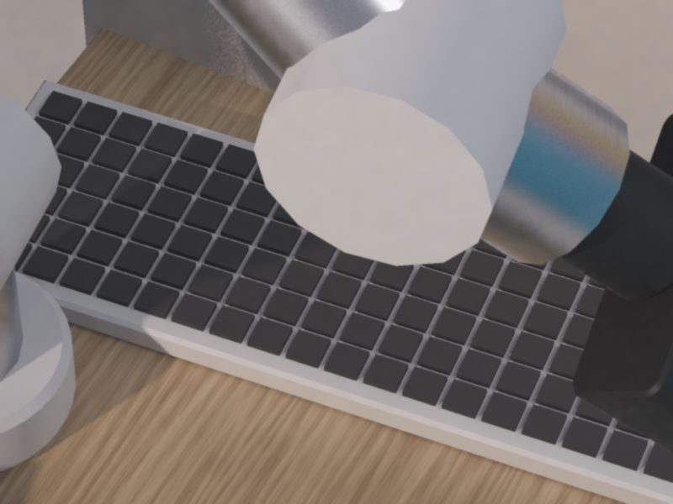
what is distance of point x=210, y=275 to the camera
Give it in meters. Roughly is fine.
Answer: Its depth is about 1.3 m.
Depth reading at point x=30, y=170, in meters? Roughly is fine.
Answer: About 1.1 m.
Find the depth of the keyboard at x=317, y=312. Give it in meters. Roughly is fine.
Answer: Maybe 1.2 m.
Where along the depth axis is point x=51, y=118, counting from the camera, in meters? Roughly is fine.
Answer: 1.3 m or so.
depth from camera for point x=35, y=414
Give it in meters. Roughly is fine.
Answer: Point x=35, y=414 sits about 1.2 m away.
